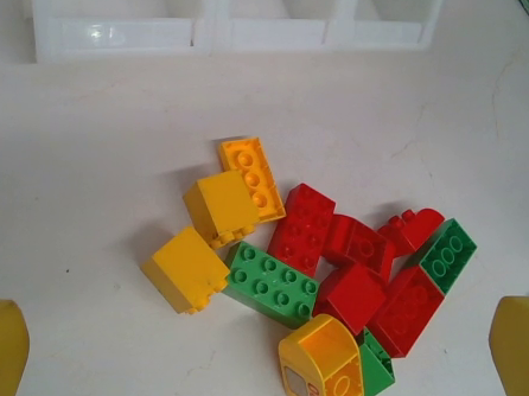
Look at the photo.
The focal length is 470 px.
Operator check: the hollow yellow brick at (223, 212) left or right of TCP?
Left
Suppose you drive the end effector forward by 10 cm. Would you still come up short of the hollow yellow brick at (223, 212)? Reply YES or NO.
YES
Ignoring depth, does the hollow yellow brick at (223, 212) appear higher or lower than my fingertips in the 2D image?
Higher
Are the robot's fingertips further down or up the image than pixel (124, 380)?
Up
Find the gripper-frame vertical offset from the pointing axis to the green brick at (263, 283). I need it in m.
Down by 0.134 m
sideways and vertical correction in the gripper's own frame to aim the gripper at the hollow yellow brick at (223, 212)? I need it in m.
Left by 0.019 m / down by 0.092 m
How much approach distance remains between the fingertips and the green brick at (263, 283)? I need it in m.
About 0.163 m
